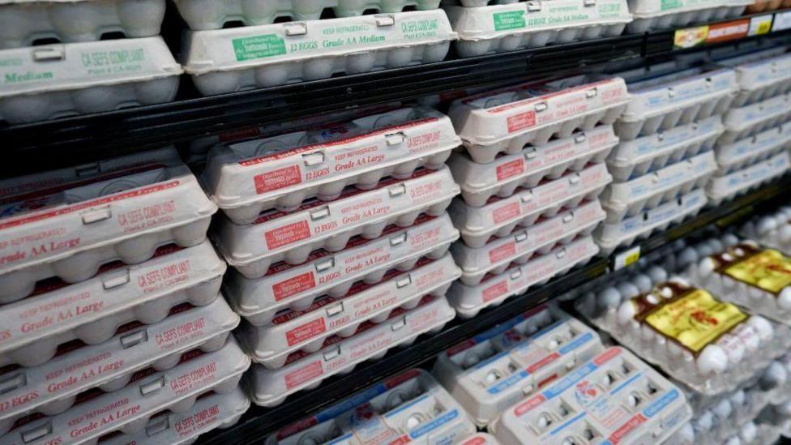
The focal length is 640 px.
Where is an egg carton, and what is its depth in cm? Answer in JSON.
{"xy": [313, 49], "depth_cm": 63.6}
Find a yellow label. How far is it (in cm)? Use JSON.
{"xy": [694, 319], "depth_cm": 100.3}
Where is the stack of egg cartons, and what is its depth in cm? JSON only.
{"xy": [335, 243], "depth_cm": 72.2}
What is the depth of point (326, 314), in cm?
75.2
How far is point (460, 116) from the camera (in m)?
0.795
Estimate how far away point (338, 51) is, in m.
0.649
